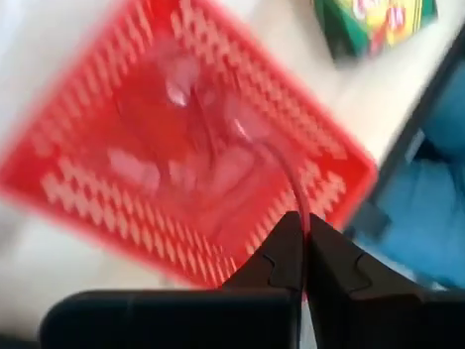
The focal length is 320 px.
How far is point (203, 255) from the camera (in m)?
0.193
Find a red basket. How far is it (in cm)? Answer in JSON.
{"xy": [123, 161], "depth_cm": 18.4}
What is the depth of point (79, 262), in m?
0.191
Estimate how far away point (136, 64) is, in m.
0.173
